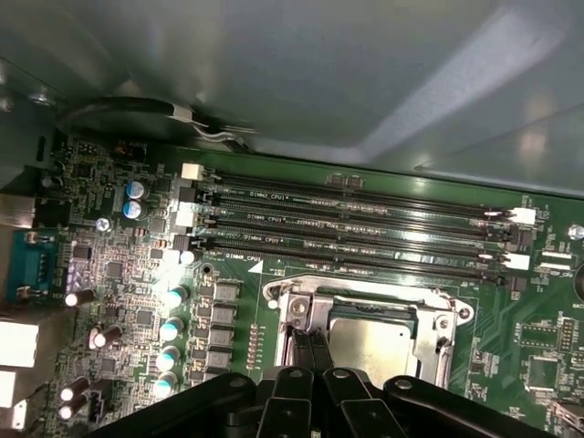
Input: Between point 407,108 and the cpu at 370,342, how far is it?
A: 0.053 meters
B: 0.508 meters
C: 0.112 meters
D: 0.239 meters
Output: C
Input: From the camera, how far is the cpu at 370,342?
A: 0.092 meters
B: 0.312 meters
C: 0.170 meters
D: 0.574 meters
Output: C
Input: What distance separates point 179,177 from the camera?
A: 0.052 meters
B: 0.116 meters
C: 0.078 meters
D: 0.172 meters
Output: D
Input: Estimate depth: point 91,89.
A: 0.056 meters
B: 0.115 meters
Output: B
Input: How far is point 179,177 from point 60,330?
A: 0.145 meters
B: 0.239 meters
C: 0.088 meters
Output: C
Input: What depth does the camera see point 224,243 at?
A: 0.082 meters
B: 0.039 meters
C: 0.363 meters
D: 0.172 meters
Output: D
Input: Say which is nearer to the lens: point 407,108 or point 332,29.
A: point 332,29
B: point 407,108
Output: A
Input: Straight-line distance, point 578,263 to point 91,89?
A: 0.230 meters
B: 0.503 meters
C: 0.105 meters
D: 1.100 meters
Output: A
